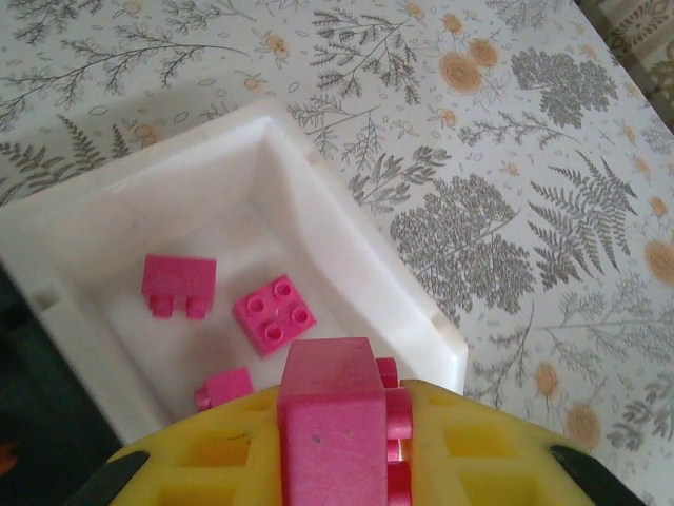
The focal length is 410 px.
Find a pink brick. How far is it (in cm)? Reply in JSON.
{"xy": [272, 315], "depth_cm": 20.9}
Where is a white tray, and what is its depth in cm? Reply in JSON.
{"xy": [239, 192], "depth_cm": 22.5}
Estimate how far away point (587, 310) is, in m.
0.305
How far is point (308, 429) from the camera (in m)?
0.069
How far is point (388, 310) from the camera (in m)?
0.190
